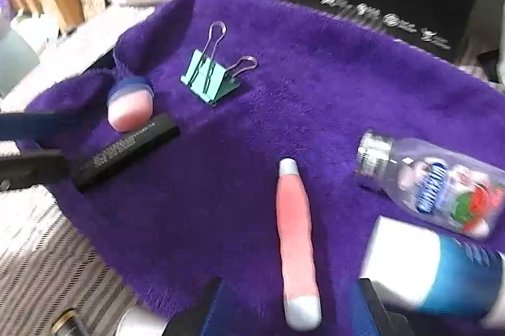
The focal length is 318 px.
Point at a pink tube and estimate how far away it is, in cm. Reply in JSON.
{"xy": [297, 238], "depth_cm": 15.0}
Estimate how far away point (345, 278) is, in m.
0.151
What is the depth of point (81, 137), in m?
0.202
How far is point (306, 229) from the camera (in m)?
0.152
